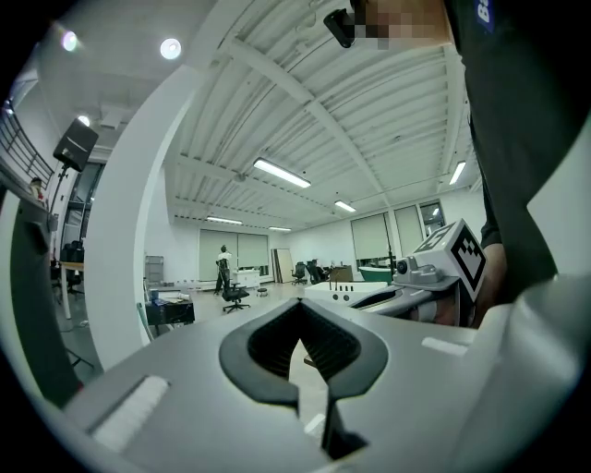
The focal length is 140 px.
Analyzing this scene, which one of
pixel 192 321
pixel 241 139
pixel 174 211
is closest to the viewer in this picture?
pixel 192 321

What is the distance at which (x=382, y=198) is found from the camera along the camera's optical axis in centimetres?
369.0

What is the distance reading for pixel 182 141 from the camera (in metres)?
1.490

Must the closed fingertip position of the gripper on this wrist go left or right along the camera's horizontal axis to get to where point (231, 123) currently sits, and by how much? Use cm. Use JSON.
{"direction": "left", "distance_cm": 85.9}

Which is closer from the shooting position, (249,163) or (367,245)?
(249,163)

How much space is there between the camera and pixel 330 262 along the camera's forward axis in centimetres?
539.3

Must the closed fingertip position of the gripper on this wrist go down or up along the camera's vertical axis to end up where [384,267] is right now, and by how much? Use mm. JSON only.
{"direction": "down", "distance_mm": 1218}

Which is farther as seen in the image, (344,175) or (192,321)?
(344,175)

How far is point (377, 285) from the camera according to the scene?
215.4 cm

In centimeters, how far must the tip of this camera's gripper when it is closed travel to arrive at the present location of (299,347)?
197.4

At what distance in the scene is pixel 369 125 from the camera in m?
1.545

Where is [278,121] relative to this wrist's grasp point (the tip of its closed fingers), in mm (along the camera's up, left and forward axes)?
(1504, 246, 1413)

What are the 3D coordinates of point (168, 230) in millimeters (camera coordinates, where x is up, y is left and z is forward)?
(64, 4647, 3980)

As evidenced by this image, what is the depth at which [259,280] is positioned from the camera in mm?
5311

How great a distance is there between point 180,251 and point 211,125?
4.690 meters

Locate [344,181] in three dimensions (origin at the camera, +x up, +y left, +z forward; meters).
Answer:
(1.218, -1.155, 3.114)

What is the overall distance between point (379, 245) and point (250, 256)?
4903mm

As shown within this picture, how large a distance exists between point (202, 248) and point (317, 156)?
4929mm

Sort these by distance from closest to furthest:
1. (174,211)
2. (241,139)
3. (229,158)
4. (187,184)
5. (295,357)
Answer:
(295,357) < (241,139) < (229,158) < (187,184) < (174,211)

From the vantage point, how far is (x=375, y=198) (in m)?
3.881

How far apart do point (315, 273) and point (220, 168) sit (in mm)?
3872

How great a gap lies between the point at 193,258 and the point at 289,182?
4491mm

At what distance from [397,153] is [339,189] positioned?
1.677 metres

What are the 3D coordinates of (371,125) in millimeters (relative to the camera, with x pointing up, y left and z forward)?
(1522, -1064, 1535)

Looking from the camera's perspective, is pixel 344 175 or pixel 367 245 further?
pixel 367 245

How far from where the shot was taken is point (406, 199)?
12.930ft

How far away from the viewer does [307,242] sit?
5.904 m
